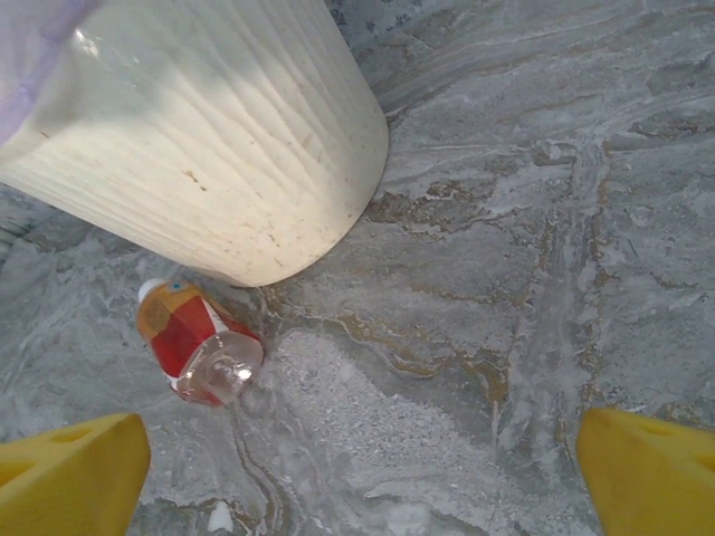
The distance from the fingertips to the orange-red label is 0.25 metres.
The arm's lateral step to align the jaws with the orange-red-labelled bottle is 0.10 metres to the left.
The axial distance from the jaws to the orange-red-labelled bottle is 0.16 metres.
